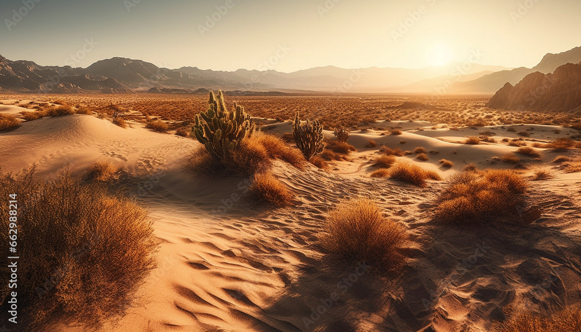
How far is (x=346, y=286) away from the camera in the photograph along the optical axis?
345cm

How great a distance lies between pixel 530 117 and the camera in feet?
105

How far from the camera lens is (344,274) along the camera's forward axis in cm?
365

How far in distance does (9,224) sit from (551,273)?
6.13 metres

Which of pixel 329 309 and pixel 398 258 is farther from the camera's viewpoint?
pixel 398 258

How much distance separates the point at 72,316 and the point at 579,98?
53939 millimetres

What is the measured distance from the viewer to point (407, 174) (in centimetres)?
959

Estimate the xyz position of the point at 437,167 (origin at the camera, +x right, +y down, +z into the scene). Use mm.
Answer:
(7742, 61, 13367)

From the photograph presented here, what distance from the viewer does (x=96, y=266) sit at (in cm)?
252

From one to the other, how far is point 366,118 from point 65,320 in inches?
1252

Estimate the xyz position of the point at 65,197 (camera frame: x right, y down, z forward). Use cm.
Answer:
(-244, 35, 276)

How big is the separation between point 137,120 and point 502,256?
27.0 metres

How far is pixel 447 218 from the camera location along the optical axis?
4926 millimetres

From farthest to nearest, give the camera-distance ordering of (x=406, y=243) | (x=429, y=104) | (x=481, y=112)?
(x=429, y=104) > (x=481, y=112) > (x=406, y=243)

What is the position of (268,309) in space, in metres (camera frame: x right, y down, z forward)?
(-0.27, 1.71, 3.04)

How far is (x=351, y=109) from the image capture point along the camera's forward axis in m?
44.4

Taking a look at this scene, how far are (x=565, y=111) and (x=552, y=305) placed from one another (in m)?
48.9

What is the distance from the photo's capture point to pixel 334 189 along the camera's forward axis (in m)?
8.02

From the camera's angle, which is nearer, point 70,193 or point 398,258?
point 70,193

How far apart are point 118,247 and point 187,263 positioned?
101cm

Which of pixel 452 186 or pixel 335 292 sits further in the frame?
pixel 452 186

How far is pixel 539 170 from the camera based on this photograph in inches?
401

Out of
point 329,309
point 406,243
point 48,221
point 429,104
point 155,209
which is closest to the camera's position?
point 48,221
